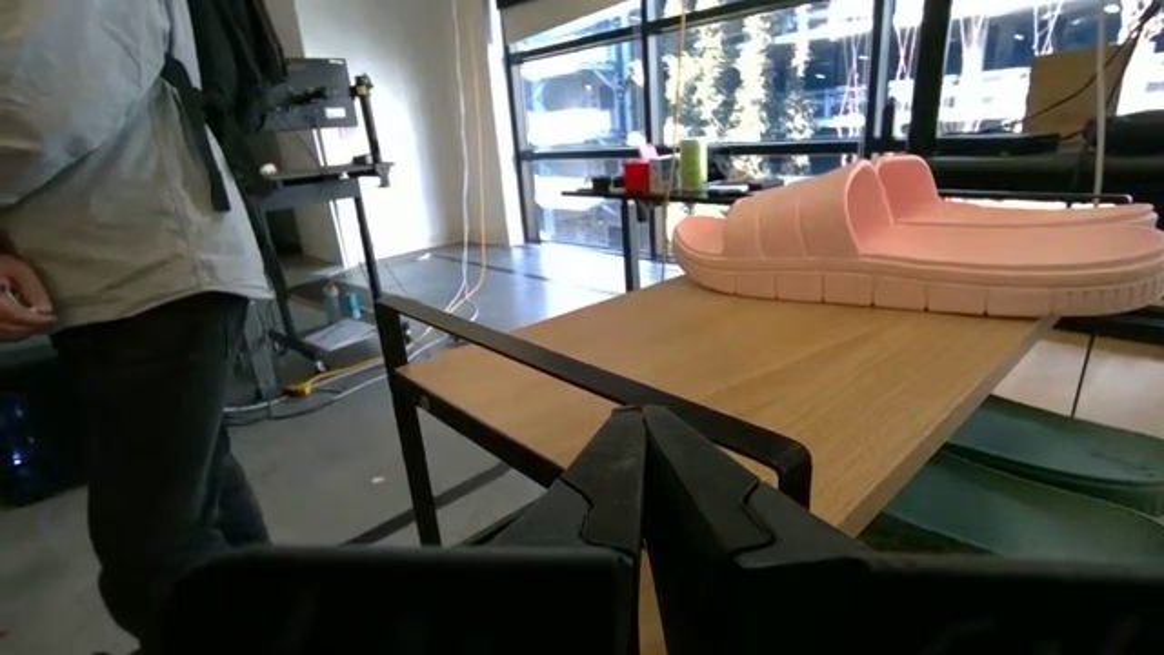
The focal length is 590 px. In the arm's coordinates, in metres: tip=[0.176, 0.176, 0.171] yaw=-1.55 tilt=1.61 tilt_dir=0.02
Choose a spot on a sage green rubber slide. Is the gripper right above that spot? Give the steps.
Sage green rubber slide: pixel (1097, 461)
Spot straight below the gripper: (648, 630)
Error right in the image ≈ 0.294 m
Error up in the image ≈ 0.218 m
Image right, in the arm's axes = (cos(yaw), sin(yaw)) = (cos(-1.55), sin(-1.55)) = (0.021, -1.000)
Image up, in the arm's axes = (-sin(yaw), cos(yaw)) = (1.000, 0.021)
Move = error right · image right + error up · image up = 0.294 · (0.021, -1.000) + 0.218 · (1.000, 0.021) = (0.224, -0.289) m
Goal = tip + move = (0.176, 0.176) + (0.224, -0.289) = (0.400, -0.113) m
Distance to move = √(0.224² + (-0.289)²) = 0.366 m
Lined up (within 0.02 m)? 0.366 ≥ 0.02, so no
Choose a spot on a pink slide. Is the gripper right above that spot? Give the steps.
Pink slide: pixel (810, 244)
Spot straight below the gripper: (648, 630)
Error right in the image ≈ 0.099 m
Error up in the image ≈ 0.192 m
Image right, in the arm's axes = (cos(yaw), sin(yaw)) = (cos(-1.55), sin(-1.55)) = (0.021, -1.000)
Image up, in the arm's axes = (-sin(yaw), cos(yaw)) = (1.000, 0.021)
Move = error right · image right + error up · image up = 0.099 · (0.021, -1.000) + 0.192 · (1.000, 0.021) = (0.194, -0.095) m
Goal = tip + move = (0.176, 0.176) + (0.194, -0.095) = (0.370, 0.081) m
Distance to move = √(0.194² + (-0.095)²) = 0.216 m
Lined up (within 0.02 m)? 0.216 ≥ 0.02, so no
